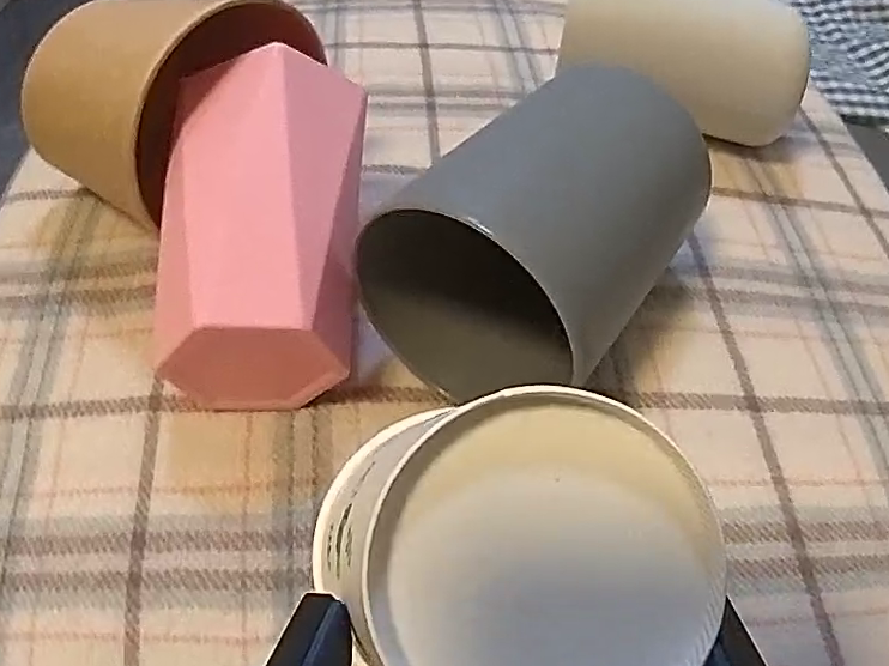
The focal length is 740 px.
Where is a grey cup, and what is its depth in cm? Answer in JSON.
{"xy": [563, 254], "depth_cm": 16.7}
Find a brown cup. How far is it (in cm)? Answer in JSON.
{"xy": [104, 76], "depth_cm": 18.0}
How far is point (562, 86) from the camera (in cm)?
20.4
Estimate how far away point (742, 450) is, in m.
0.22
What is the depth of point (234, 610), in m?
0.17
